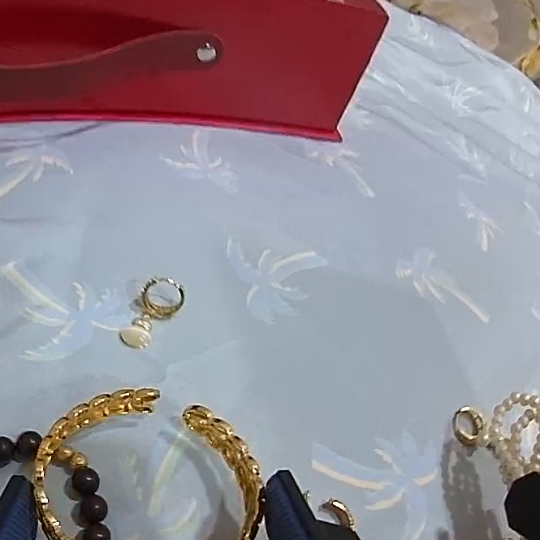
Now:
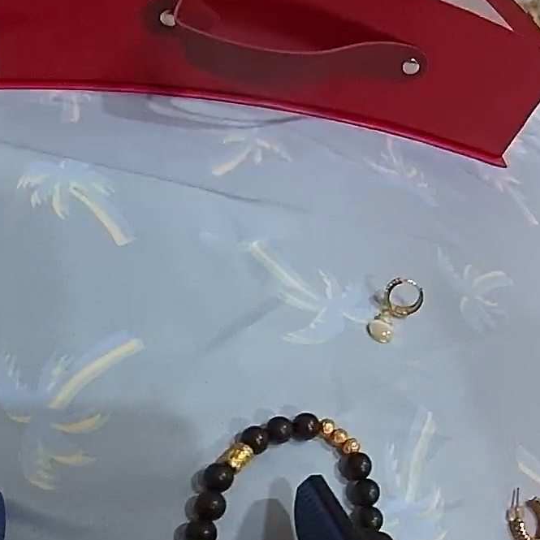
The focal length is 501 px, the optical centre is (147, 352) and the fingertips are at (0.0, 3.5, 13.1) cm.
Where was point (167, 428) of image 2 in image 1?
out of view
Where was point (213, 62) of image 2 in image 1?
out of view
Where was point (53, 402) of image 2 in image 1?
out of view
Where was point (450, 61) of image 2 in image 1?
[251, 41]
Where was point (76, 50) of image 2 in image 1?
out of view
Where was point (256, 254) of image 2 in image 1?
[9, 276]
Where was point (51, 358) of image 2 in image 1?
out of view
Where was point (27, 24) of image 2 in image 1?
out of view
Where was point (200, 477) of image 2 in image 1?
out of view
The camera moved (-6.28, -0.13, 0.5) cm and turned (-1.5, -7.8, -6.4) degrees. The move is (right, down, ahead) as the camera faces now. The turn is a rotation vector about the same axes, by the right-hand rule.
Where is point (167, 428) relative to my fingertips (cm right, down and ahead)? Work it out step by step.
Same point in image 1: out of view, so can't triangulate
Depth ≈ 13.8 cm
Right of the camera = (x - centre x) × depth / focal length = (167 - 147) × 13.8 / 501 = 0.6 cm
Down from the camera = (y - centre y) × depth / focal length = (428 - 352) × 13.8 / 501 = 2.1 cm
From the fingertips = (right, down, depth) - fingertips = (0.6, 2.1, 13.8) - (0.0, 3.5, 13.1) = (0.6, -1.4, 0.7) cm
Is that point where the fingertips would close? maybe
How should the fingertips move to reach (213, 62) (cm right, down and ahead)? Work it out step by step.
Same point in image 1: out of view, so can't triangulate
Depth ≈ 19.9 cm
Right of the camera ≈ 3.0 cm
Down from the camera ≈ -13.2 cm
From the fingertips = (right, down, depth) - fingertips = (3.0, -13.2, 19.9) - (0.0, 3.5, 13.1) = (3.0, -16.7, 6.8) cm
Is that point where the fingertips would close? no
